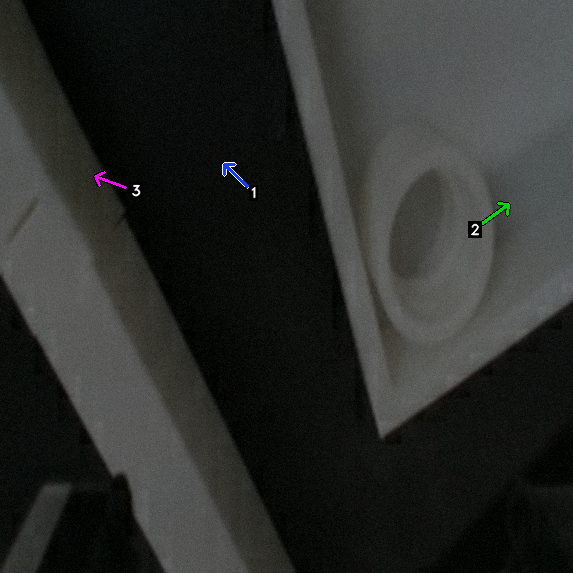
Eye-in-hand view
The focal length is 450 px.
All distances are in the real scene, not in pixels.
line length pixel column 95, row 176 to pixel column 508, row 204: 13.1 centimeters
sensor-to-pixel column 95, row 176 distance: 13.2 centimeters
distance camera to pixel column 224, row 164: 14.1 centimeters
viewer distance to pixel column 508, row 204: 15.1 centimeters
